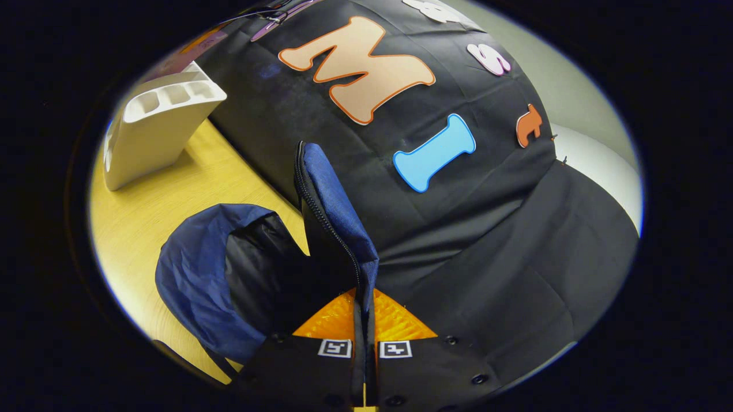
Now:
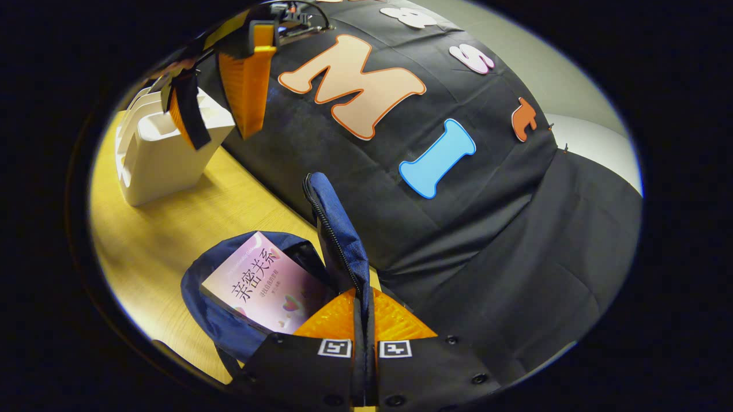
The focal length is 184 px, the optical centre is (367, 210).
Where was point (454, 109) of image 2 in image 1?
[460, 105]
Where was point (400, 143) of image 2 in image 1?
[398, 131]
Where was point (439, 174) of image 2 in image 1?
[433, 168]
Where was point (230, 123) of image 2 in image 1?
[220, 97]
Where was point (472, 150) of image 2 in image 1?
[471, 149]
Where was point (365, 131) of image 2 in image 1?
[363, 115]
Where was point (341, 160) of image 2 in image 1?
[332, 143]
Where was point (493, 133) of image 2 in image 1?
[496, 134]
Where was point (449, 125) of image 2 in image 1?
[452, 121]
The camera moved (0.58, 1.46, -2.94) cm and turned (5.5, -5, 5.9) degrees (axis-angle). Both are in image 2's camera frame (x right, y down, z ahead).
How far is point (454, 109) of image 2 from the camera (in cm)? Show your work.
Same point in image 1: (460, 105)
Lens distortion: too large to triangulate
Depth by eye ≈ 47.1 cm
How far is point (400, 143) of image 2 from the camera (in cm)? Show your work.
Same point in image 1: (398, 131)
Lens distortion: too large to triangulate
Depth by eye ≈ 52.2 cm
